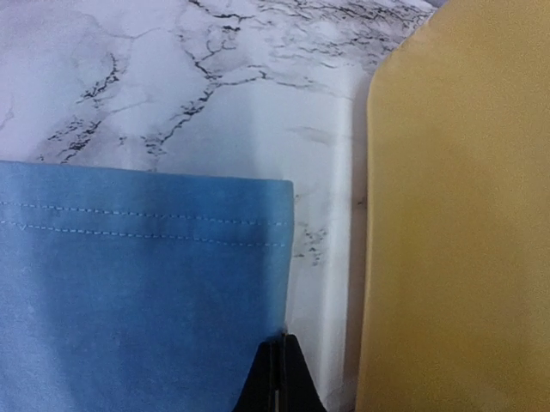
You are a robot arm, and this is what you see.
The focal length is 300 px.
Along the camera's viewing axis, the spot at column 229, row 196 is 0.096m out.
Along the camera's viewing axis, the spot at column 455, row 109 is 0.065m out.
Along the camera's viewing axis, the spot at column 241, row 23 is 0.105m out.
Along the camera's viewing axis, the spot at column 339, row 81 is 0.118m out.
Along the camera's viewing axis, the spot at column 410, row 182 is 0.084m out.
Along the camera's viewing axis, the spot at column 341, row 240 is 0.111m out.
